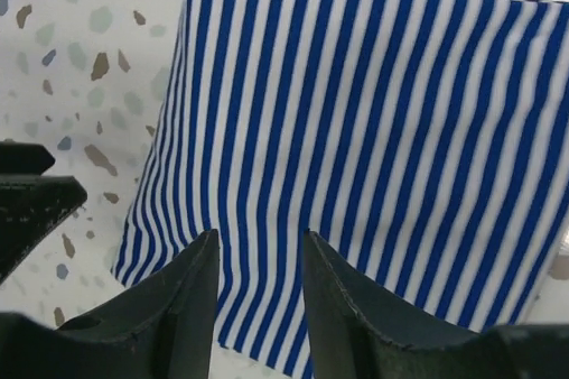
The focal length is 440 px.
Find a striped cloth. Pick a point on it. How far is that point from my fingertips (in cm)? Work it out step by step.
Where the fingertips would meet: pixel (259, 241), depth ≈ 14.9 cm
Striped cloth: pixel (414, 122), depth ≈ 18.3 cm
Forward = object depth - fingertip depth = 18.3 - 14.9 = 3.4 cm
Right of the fingertips ≈ 6.5 cm
Down from the fingertips ≈ -4.5 cm
Straight-line distance = √(forward² + right² + down²) = √(3.4² + 6.5² + (-4.5)²) = 8.6 cm
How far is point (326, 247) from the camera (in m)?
0.124
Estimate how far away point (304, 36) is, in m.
0.183
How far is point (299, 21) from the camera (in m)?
0.181
